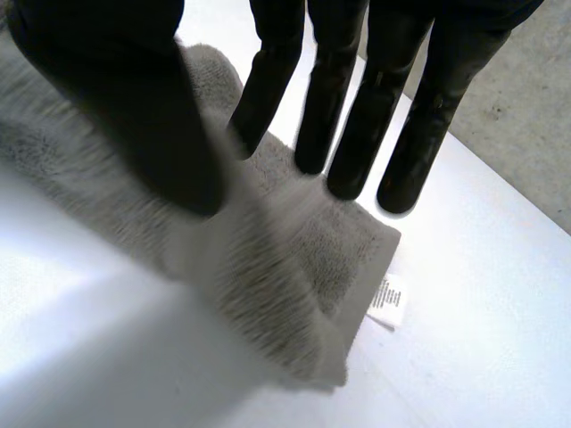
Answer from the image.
Could you tell me how far apart the surface at column 554, row 135 and the surface at column 510, row 142 really are (cm)? Return JSON.
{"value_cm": 6.0}
Is the surface at column 526, row 137 in excess of 27 centimeters from the lens? Return JSON.
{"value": true}
Distance of the surface at column 470, row 152 from the lens (cm)? Return JSON.
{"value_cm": 62.5}
how far away is the surface at column 504, row 163 from the camera in this shot
Give it in cm. Return JSON.
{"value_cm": 61.0}
